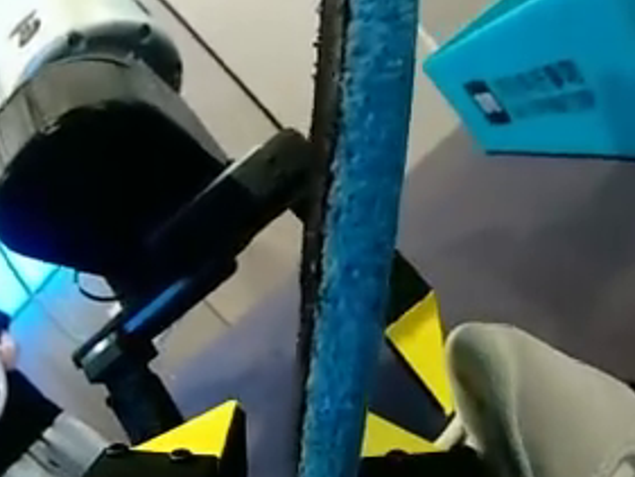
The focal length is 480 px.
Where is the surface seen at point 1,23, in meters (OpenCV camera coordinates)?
(-0.164, -0.112, 0.189)

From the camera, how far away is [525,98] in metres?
0.396

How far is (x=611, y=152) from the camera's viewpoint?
32.9cm

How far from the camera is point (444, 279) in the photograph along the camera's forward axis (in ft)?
1.328

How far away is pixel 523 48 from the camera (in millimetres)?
337

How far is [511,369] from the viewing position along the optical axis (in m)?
0.084

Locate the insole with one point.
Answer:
(353, 127)

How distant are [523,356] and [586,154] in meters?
0.360

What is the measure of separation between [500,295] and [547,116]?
178 mm

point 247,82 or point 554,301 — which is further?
point 247,82

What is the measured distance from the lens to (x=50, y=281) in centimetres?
176.0

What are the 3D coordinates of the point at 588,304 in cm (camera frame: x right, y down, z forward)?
(15.7, 3.8, 24.1)

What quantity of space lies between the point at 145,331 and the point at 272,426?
265mm

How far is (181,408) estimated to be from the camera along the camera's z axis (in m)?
0.655

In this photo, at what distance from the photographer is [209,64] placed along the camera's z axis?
1.452 m

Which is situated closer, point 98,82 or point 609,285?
point 98,82

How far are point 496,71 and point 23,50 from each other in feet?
1.271
